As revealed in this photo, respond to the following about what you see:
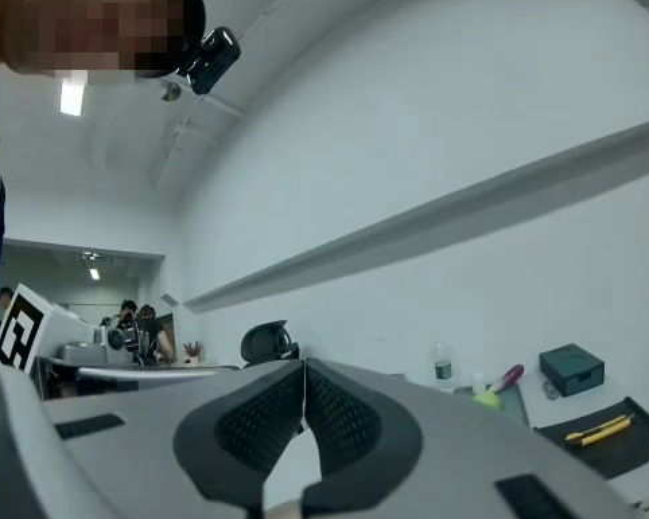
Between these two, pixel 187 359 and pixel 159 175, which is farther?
pixel 159 175

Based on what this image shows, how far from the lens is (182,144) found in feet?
5.888

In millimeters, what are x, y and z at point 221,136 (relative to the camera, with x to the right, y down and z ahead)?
(-1103, -1355, 1847)

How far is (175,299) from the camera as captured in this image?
84.16 inches

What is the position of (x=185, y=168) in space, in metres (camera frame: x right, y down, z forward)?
(-1.789, -1.192, 2.153)

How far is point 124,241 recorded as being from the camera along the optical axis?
181.0 cm

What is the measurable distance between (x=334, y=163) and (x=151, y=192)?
2.818 metres

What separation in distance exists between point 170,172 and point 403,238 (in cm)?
288.6

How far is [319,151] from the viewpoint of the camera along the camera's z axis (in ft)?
3.469

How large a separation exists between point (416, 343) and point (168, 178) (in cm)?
323.0

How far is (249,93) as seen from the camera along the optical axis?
4.853 feet

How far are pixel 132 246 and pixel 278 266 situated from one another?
85.61 inches

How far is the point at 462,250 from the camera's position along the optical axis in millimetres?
763

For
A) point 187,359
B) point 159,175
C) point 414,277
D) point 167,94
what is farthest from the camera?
point 159,175

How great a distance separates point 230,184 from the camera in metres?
1.619

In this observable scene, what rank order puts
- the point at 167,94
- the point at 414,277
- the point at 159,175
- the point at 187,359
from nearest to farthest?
1. the point at 414,277
2. the point at 167,94
3. the point at 187,359
4. the point at 159,175

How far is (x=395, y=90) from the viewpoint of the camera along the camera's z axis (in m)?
0.818

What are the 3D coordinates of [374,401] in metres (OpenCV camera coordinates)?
(0.019, 0.051, 0.063)

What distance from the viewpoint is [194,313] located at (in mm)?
2212

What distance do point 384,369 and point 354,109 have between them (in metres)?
1.334

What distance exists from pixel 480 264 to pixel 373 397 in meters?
0.893

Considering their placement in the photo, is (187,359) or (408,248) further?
(187,359)
